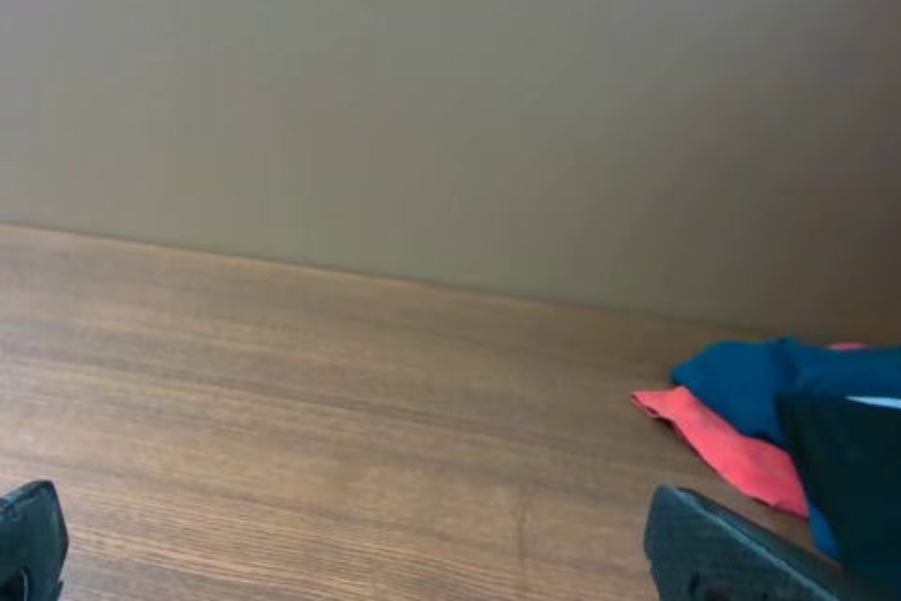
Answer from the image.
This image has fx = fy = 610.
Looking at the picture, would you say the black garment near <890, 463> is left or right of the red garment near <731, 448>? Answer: Right
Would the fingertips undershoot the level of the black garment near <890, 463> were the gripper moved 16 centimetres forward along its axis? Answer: Yes
